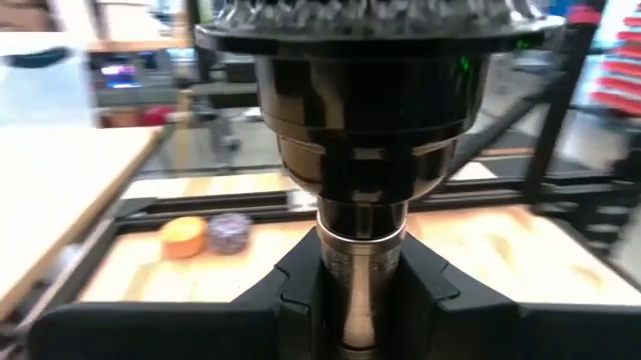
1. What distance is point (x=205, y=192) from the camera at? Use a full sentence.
The picture puts point (x=205, y=192) at a depth of 0.478 m.
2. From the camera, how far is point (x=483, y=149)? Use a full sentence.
The z-distance from the camera to point (x=483, y=149) is 0.434 m.
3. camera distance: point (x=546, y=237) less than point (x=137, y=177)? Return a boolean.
true
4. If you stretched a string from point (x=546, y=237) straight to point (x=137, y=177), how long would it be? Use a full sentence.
In the real scene, point (x=546, y=237) and point (x=137, y=177) are separated by 0.609 m, point to point.
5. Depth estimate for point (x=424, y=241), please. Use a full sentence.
From where the picture was taken, point (x=424, y=241) is about 0.409 m away.
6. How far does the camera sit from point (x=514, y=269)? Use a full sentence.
Seen from the camera, point (x=514, y=269) lies at a depth of 0.372 m.
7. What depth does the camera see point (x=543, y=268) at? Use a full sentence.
The camera is separated from point (x=543, y=268) by 0.372 m.
